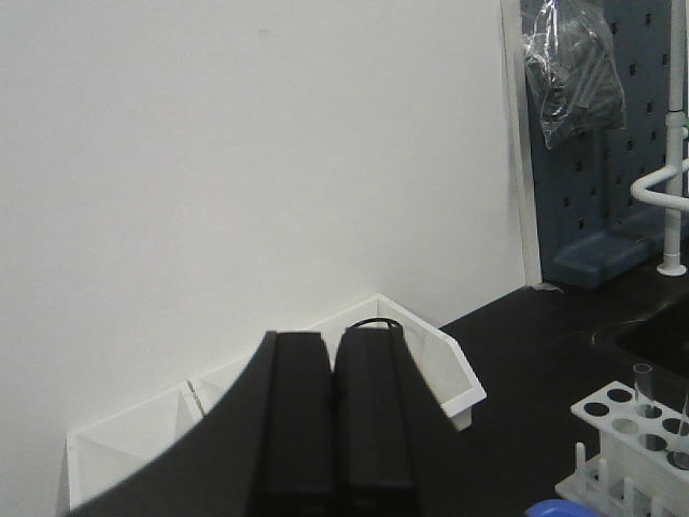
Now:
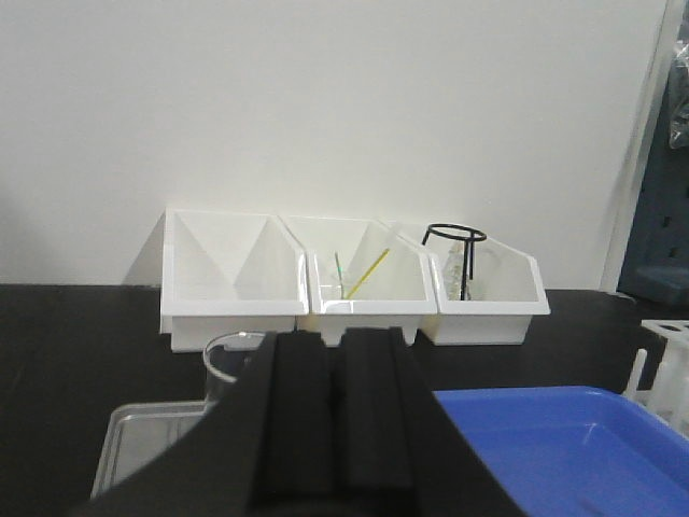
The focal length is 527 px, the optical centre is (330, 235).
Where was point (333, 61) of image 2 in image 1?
[181, 213]
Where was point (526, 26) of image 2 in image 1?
[367, 86]
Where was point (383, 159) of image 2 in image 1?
[275, 276]
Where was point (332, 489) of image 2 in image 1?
on the gripper
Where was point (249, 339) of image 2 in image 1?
out of view
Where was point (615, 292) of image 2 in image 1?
[541, 283]
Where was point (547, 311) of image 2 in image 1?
[483, 394]
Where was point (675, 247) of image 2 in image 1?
[582, 218]
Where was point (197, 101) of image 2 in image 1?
[51, 321]
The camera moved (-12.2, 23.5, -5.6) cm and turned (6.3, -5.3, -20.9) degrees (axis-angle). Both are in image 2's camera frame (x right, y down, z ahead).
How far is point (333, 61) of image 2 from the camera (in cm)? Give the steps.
Match in image 1: (181, 213)
Lens distortion: small
Corrected for the turn = (181, 213) rotated by (-6.3, 5.3, 20.9) degrees = (239, 228)
Disparity in y = 228 - 61 = 167 px
Pixels from centre = 228 - 235 = -7 px
Depth = (focal length * move down - pixels from centre * move ahead) / disparity = (527 * 23.5 - (-7) * (-5.6)) / 167 = (12384.5 - 39.2) / 167 = 12345.3 / 167 = 73.9 cm
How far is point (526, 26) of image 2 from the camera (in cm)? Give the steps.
Match in image 1: (367, 86)
Lens distortion: small
Corrected for the turn = (367, 86) rotated by (-6.3, 5.3, 20.9) degrees = (454, 175)
Disparity in y = 175 - 26 = 149 px
Pixels from centre = 175 - 235 = -60 px
Depth = (focal length * move down - pixels from centre * move ahead) / disparity = (527 * 23.5 - (-60) * (-5.6)) / 149 = (12384.5 - 336) / 149 = 12048.5 / 149 = 80.9 cm
